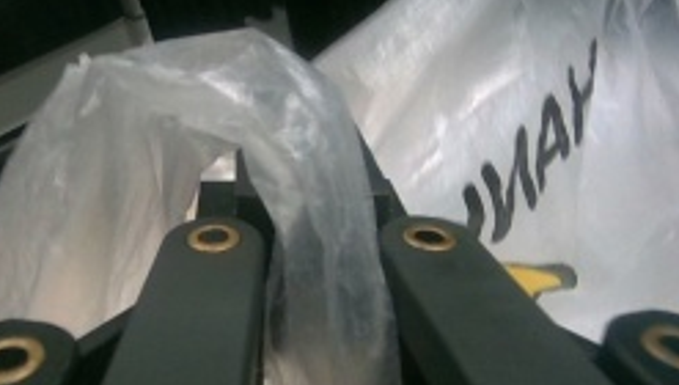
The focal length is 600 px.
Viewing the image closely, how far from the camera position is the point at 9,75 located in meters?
1.460

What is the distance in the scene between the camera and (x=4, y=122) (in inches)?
58.35

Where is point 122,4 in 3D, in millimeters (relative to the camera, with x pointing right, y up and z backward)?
(-614, 534, -1614)

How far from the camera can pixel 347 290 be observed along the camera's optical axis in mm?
83

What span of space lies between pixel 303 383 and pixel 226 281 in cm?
2.6

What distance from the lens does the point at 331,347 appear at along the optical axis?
0.084m

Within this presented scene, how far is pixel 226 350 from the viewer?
0.060 meters

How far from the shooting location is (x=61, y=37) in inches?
61.05

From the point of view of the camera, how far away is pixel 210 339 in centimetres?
6.2

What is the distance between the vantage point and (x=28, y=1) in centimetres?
145.7

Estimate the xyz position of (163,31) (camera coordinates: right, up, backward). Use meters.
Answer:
(-0.647, 0.591, -2.118)

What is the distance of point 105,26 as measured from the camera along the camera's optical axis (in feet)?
5.379

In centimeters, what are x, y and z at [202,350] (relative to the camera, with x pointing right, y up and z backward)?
(-1.4, -1.6, -6.0)
